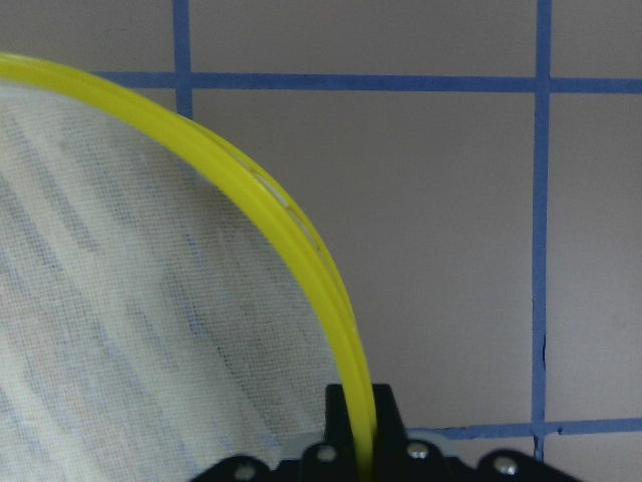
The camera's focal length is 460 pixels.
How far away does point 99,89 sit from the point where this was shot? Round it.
Looks like 11 centimeters.
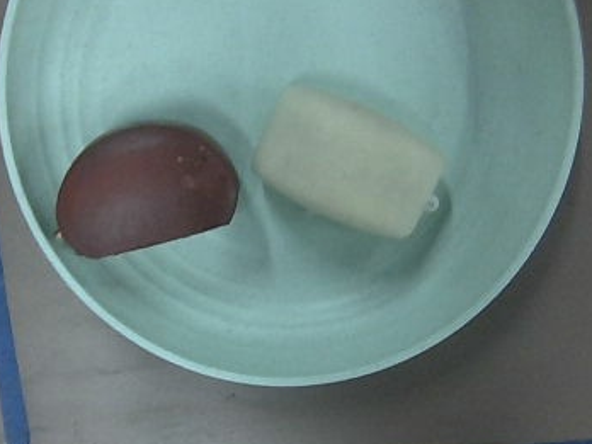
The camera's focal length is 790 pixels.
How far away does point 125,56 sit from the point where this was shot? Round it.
Looks like 29 centimeters.
